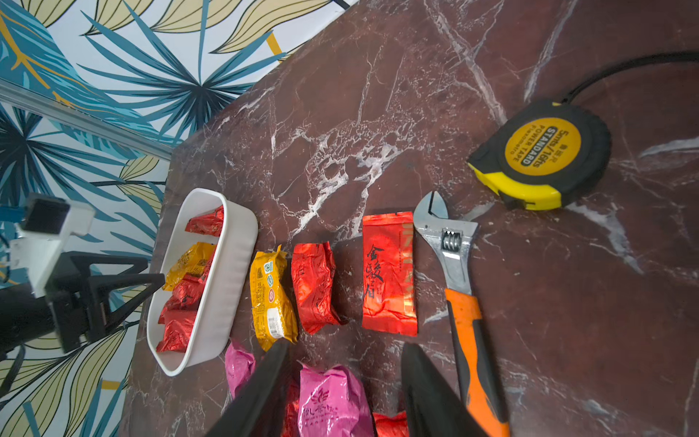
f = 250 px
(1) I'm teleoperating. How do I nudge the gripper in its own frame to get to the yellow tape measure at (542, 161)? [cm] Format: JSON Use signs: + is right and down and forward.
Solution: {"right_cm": 13.5, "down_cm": -4.4, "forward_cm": 10.4}
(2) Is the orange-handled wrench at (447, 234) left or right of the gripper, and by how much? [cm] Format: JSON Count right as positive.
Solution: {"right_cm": 9.2}
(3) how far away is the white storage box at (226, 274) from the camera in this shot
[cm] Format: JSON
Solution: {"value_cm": 34.8}
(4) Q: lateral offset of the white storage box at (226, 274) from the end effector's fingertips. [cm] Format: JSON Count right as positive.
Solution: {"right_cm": -16.7}
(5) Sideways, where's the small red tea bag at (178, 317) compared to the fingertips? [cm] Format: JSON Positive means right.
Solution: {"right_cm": -25.3}
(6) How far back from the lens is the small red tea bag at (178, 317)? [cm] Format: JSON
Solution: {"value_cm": 37.2}
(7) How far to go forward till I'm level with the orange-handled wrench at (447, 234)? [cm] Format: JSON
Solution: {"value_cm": 12.7}
